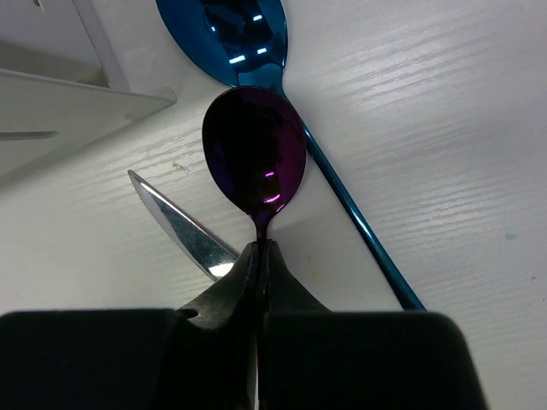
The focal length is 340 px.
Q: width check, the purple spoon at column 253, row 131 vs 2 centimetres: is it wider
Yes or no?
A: Yes.
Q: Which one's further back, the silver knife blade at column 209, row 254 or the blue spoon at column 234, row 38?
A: The silver knife blade.
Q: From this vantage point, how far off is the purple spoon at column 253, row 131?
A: 12.0 centimetres.
